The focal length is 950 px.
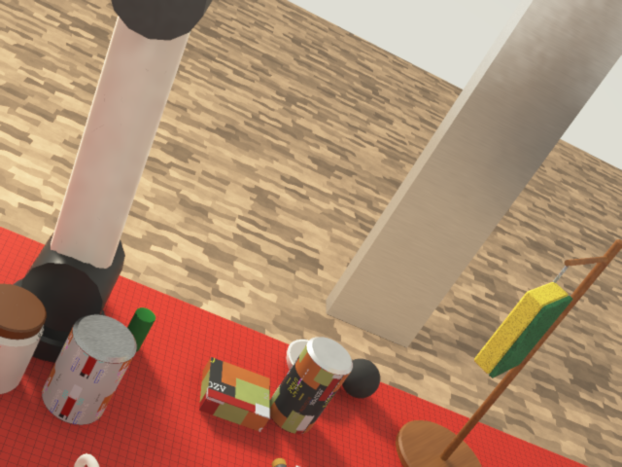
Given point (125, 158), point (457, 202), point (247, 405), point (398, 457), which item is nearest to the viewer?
point (125, 158)

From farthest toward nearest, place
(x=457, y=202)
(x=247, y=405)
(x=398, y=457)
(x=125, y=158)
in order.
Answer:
(x=457, y=202)
(x=398, y=457)
(x=247, y=405)
(x=125, y=158)

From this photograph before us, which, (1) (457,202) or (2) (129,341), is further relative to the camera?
(1) (457,202)

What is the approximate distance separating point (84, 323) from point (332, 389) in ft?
1.099

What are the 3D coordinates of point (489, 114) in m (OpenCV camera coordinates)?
(0.514, -0.343, 2.744)

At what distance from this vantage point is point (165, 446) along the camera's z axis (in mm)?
1122

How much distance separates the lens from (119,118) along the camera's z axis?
995 mm

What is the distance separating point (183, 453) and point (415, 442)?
367mm

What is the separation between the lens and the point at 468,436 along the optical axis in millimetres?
1437

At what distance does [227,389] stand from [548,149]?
6.034 ft

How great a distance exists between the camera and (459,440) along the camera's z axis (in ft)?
4.315

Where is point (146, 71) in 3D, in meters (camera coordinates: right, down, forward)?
(-0.168, -0.165, 0.968)

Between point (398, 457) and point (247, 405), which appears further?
point (398, 457)

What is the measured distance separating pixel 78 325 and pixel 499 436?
72.9 cm

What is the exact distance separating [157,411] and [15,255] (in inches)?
11.60

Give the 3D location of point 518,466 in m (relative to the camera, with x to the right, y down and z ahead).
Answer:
(0.314, 0.352, 1.438)

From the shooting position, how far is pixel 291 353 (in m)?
1.359

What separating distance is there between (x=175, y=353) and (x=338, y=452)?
0.831ft

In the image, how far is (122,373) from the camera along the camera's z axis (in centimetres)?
106.0

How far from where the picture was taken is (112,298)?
1.287 m

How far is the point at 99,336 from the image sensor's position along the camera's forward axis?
3.437 ft

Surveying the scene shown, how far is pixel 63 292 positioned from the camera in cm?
109.1
